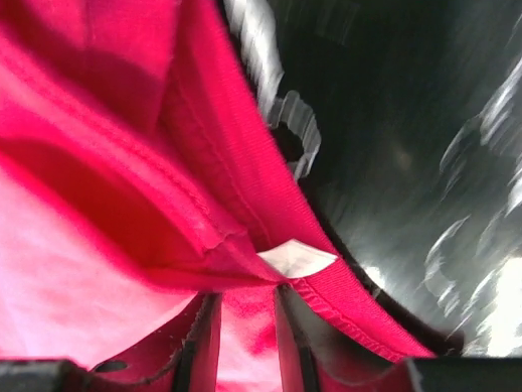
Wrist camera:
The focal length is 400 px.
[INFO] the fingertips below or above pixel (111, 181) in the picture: Below.
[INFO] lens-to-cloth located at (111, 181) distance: 13 cm.
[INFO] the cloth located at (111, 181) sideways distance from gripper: Left by 4 cm.
